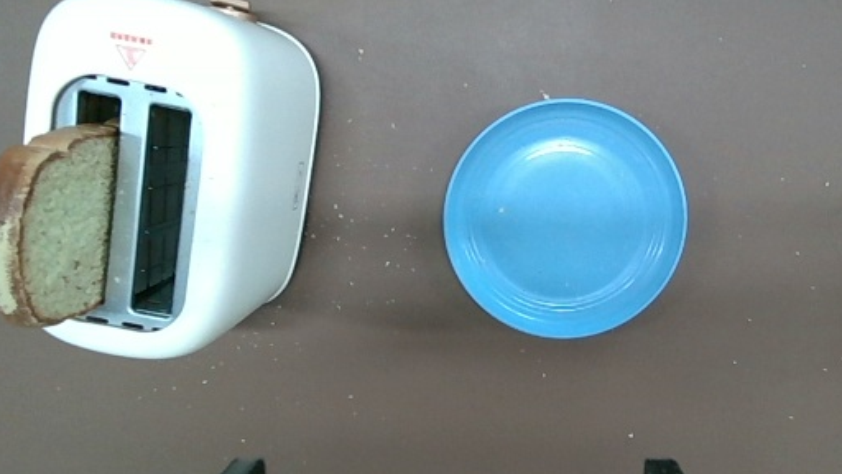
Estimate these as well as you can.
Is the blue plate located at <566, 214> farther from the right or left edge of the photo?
left
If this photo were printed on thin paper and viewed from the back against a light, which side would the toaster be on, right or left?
right
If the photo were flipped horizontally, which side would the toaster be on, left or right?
right
